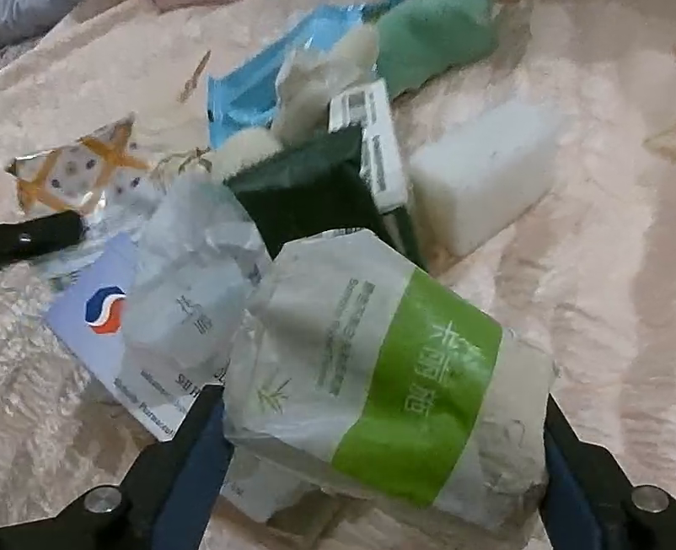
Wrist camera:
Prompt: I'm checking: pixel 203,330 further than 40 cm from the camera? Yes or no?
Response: no

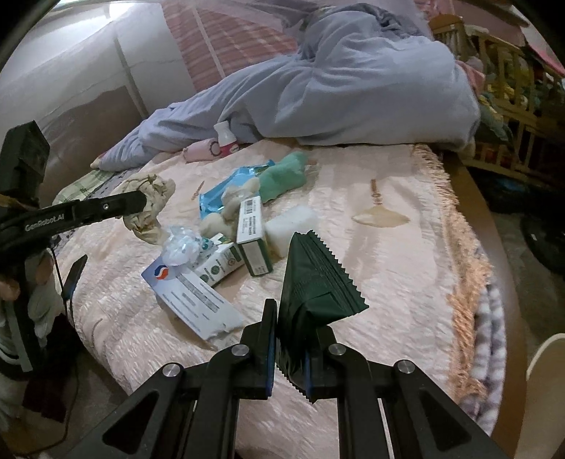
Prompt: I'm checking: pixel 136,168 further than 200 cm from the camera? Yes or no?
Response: no

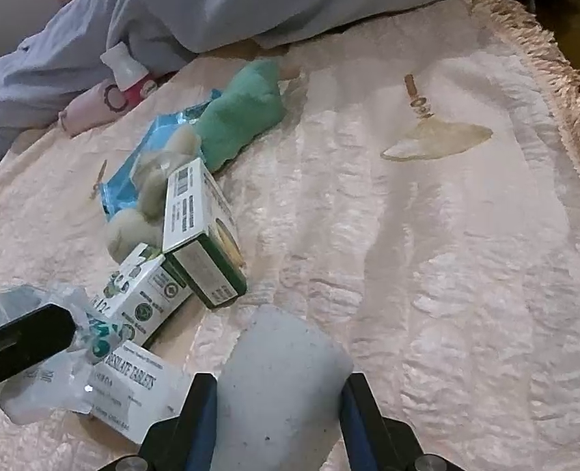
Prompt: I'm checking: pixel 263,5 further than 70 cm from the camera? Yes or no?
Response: no

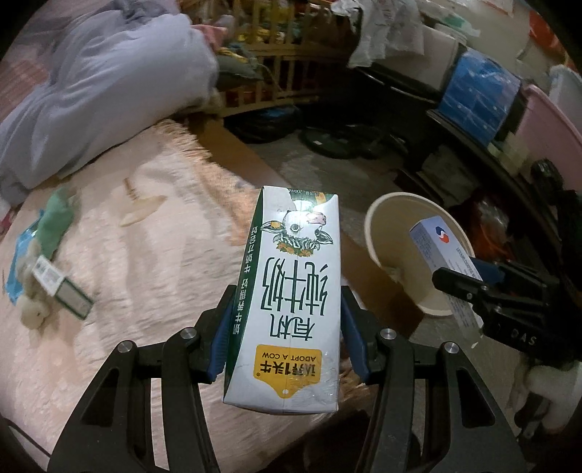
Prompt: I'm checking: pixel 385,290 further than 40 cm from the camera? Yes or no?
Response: no

